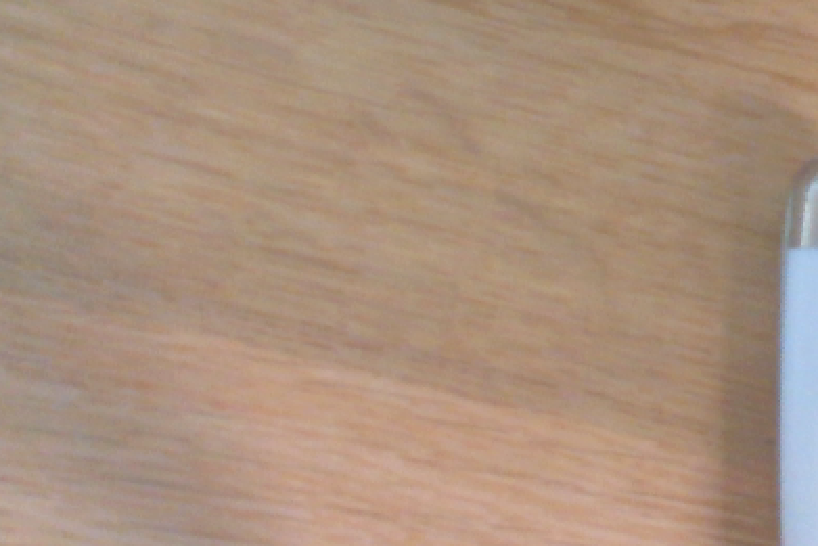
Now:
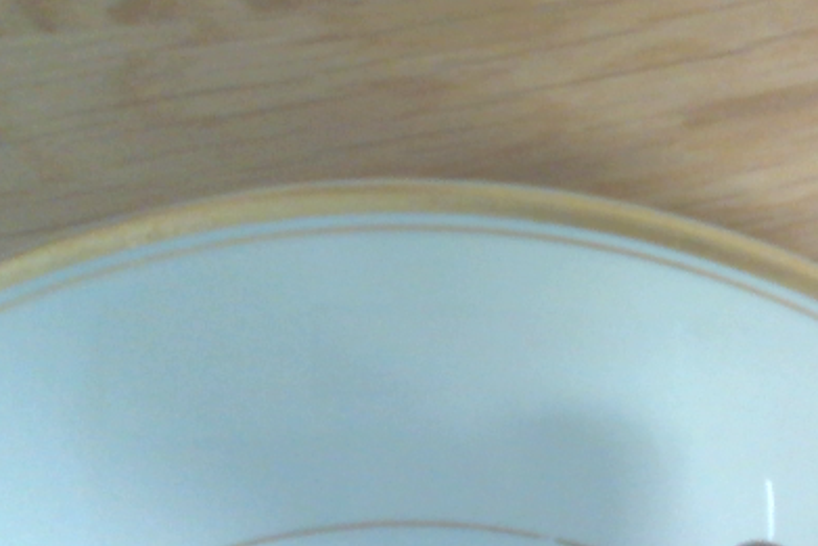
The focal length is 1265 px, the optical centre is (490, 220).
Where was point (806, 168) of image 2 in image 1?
out of view
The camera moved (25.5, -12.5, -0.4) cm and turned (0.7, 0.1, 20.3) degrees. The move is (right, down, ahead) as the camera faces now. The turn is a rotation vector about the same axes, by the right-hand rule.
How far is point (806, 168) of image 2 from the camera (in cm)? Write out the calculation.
Same point in image 1: out of view, so can't triangulate
Estimated depth: about 18.2 cm
